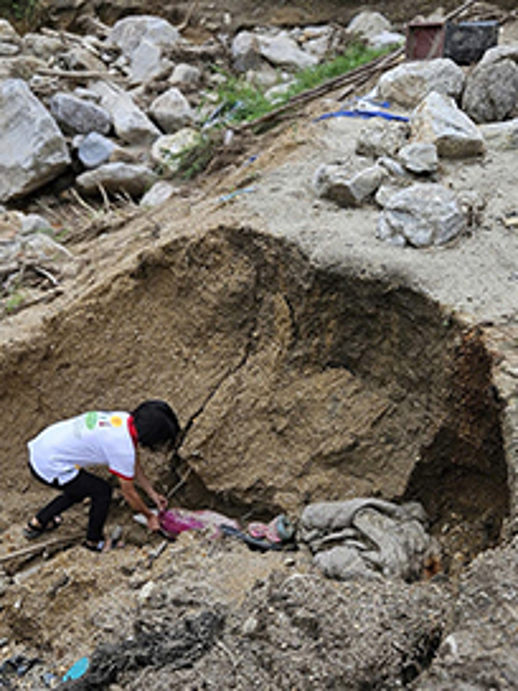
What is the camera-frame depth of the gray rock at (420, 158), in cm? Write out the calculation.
Opposite edges: (396, 158), (439, 158)
Real size across the view ≈ 27.1 cm
Size in the image = 439 - 396 = 43 px
Focal length ≈ 720 px
Distance from the camera = focal length * real size / size in the image = 720 * 27.1 / 43 = 453.8 cm
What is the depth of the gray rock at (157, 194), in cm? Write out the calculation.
Opposite edges: (140, 206), (172, 184)
Real size across the view ≈ 33.7 cm
Size in the image = sqrt((172 - 140)^2 + (206 - 184)^2) = 39 px
Distance from the camera = focal length * real size / size in the image = 720 * 33.7 / 39 = 622.2 cm
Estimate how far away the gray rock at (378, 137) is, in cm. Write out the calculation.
Opposite edges: (355, 139), (407, 139)
Real size across the view ≈ 35.0 cm
Size in the image = 407 - 355 = 52 px
Distance from the camera = focal length * real size / size in the image = 720 * 35.0 / 52 = 484.6 cm
